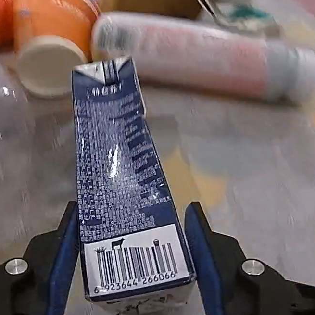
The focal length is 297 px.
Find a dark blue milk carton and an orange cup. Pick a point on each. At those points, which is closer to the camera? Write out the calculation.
Dark blue milk carton: at (122, 174), depth ~ 11.1 cm
Orange cup: at (50, 29), depth ~ 21.1 cm
Comparison: 11.1 < 21.1
Answer: dark blue milk carton
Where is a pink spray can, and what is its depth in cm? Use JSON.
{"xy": [209, 53], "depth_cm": 19.3}
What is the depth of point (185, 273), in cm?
8.4
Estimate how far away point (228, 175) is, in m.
0.178
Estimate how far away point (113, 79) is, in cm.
14.7
